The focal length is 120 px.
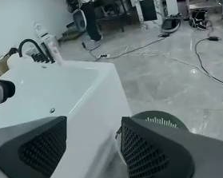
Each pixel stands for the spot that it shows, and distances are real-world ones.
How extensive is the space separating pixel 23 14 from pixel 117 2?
105.43 inches

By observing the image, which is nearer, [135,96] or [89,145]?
[89,145]

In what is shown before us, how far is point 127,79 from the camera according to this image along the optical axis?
134.5cm

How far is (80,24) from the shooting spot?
2012 mm

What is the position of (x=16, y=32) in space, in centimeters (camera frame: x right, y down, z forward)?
(-259.1, -143.8, 244.1)

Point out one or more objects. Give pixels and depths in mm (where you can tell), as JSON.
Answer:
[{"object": "basket", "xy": [158, 118], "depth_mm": 683}, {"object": "bathtub", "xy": [78, 98]}]

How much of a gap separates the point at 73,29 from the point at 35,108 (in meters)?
3.294

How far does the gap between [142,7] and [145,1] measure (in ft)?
0.373

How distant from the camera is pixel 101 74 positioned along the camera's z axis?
0.585m

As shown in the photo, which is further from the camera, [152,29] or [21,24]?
[21,24]

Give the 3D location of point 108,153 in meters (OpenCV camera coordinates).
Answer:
(-0.012, 0.392, 0.734)

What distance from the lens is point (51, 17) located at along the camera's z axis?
10.501 feet

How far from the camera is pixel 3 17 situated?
6.670ft

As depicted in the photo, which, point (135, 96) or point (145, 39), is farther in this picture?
point (145, 39)

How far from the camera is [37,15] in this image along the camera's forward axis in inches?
109.77

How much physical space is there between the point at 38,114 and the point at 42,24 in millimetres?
3196

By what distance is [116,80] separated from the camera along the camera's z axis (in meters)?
0.667

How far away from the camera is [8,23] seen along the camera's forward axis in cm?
219.4
